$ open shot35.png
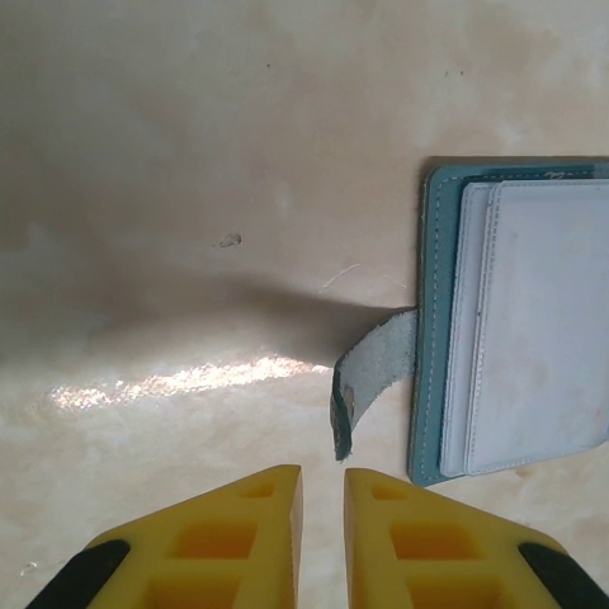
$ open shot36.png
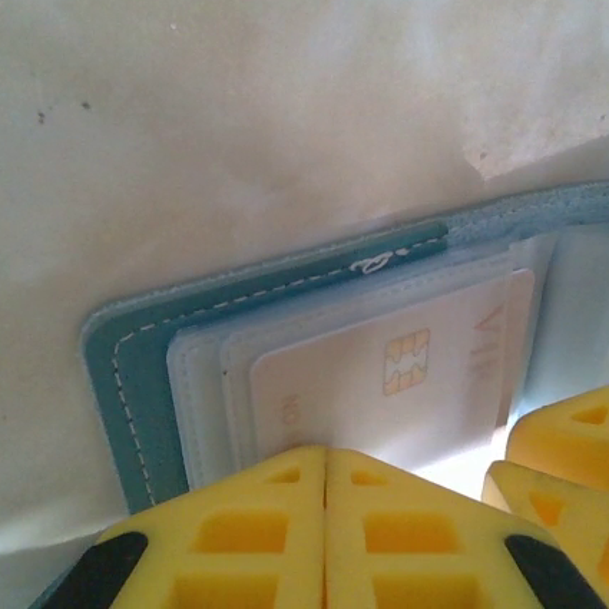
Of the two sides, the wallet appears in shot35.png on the right.
